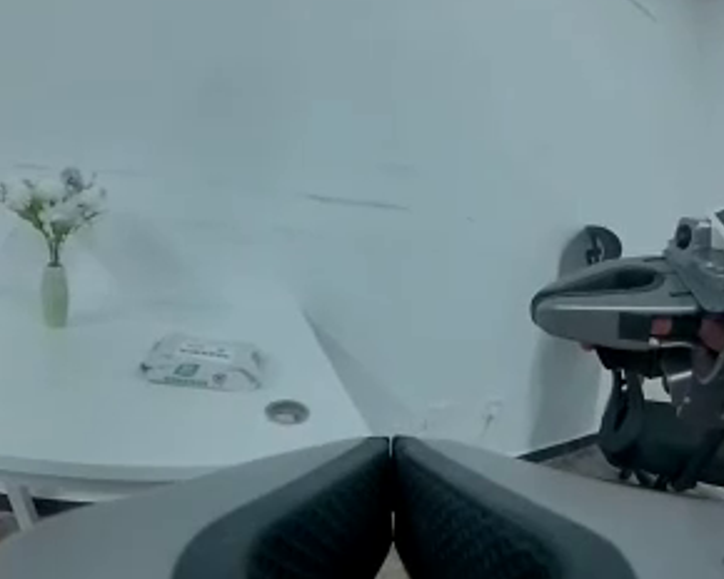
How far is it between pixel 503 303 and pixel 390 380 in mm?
535

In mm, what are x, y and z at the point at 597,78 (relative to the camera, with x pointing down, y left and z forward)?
(-899, -1003, 1287)

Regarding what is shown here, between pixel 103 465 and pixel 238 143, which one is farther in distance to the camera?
pixel 238 143

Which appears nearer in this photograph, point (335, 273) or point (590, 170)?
point (335, 273)

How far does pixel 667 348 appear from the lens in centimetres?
21.3

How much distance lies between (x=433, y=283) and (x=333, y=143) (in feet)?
1.898

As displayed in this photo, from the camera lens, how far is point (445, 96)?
43.81 inches

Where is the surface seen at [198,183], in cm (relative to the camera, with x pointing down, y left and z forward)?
(-28.3, 44.8, 96.8)

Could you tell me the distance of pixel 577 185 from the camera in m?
1.395

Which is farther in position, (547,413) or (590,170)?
(547,413)

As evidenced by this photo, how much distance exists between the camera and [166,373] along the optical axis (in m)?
0.622

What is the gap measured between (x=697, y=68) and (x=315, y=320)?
2.548 meters

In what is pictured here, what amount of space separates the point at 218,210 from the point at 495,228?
3.091 feet

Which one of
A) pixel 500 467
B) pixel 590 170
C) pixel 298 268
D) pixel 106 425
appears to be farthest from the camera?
pixel 590 170

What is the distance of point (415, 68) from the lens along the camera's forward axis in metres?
1.057

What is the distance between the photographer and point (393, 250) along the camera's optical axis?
3.967 ft

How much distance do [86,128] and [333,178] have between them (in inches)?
27.50

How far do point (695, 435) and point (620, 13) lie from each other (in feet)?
6.110

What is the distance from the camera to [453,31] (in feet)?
3.462

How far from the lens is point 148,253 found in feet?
3.195

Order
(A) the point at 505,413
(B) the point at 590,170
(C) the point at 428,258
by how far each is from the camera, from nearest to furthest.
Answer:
(C) the point at 428,258 < (B) the point at 590,170 < (A) the point at 505,413

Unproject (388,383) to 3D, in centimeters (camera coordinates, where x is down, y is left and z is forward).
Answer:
(34.1, -9.2, 135.0)

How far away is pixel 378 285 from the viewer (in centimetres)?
122.8
